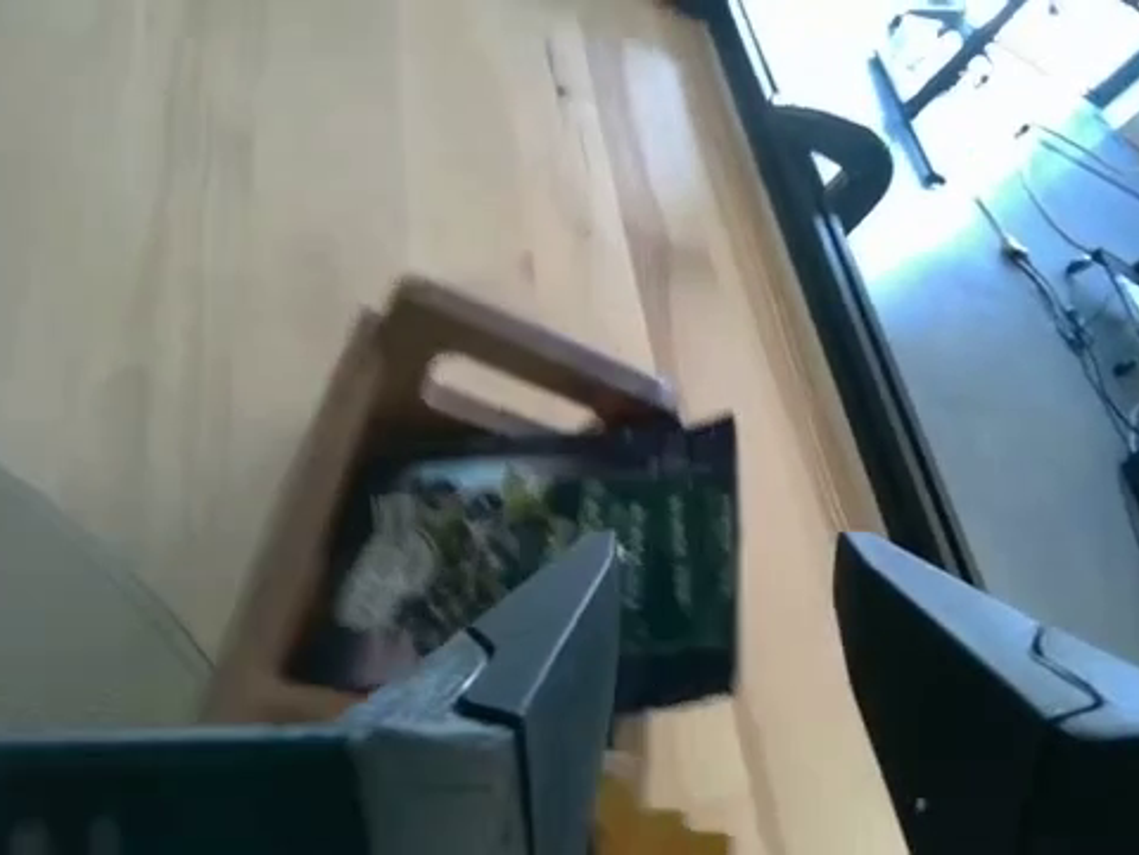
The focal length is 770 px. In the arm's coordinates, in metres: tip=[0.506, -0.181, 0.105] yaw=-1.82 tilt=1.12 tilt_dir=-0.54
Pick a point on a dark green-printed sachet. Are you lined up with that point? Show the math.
Dark green-printed sachet: at (653, 561)
Spot straight below the gripper: (479, 754)
Error right in the image ≈ 0.011 m
Error up in the image ≈ 0.025 m
Image right, in the arm's axes = (cos(yaw), sin(yaw)) = (cos(-1.82), sin(-1.82)) = (-0.247, -0.969)
Image up, in the arm's axes = (-sin(yaw), cos(yaw)) = (0.969, -0.247)
Move = error right × image right + error up × image up = 0.011 × (-0.247, -0.969) + 0.025 × (0.969, -0.247) = (0.022, -0.017) m
New position = tip + move = (0.506, -0.181) + (0.022, -0.017) = (0.528, -0.198) m
Length of the move = √(0.022² + (-0.017)²) = 0.028 m
Lined up (within 0.02 m)? 0.028 ≥ 0.02, so no
